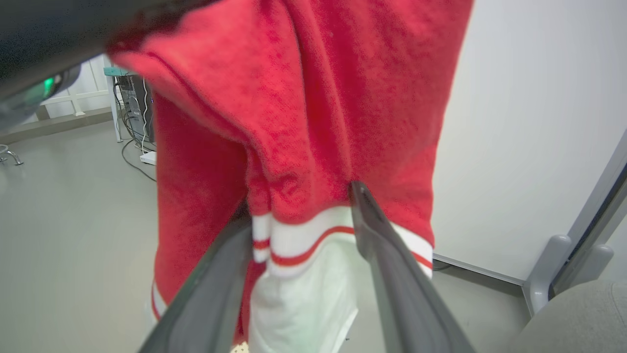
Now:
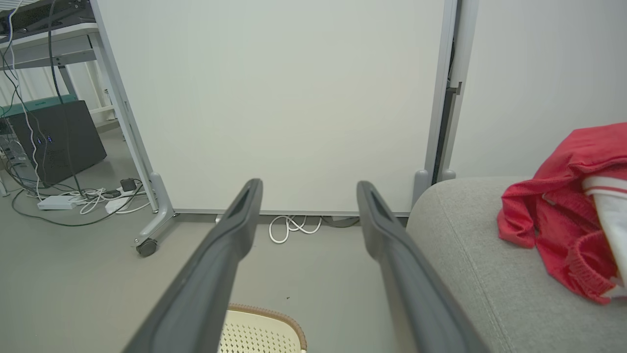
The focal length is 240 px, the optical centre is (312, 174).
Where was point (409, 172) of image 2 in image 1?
[545, 235]
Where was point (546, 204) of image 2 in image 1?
out of view
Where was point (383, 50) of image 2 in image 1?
[560, 66]
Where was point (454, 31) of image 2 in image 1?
out of view
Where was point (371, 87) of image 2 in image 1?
[524, 112]
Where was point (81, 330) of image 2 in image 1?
[145, 295]
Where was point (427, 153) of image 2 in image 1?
[578, 217]
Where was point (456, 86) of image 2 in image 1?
out of view
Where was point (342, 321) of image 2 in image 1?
out of view
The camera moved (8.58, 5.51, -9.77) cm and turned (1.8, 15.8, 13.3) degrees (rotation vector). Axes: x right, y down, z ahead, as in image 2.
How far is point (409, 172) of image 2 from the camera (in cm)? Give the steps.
In image 1: (545, 235)
Lens distortion: too large to triangulate
Estimated depth ≈ 76.8 cm
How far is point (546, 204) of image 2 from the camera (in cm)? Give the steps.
In image 1: out of view, so can't triangulate
Estimated depth ≈ 27.5 cm
